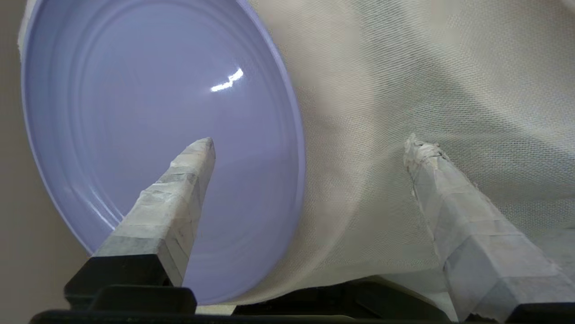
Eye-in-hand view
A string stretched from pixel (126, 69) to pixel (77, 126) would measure 6 cm.
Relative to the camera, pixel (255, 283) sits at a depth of 16 cm.
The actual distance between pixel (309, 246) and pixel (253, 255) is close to 3 cm.
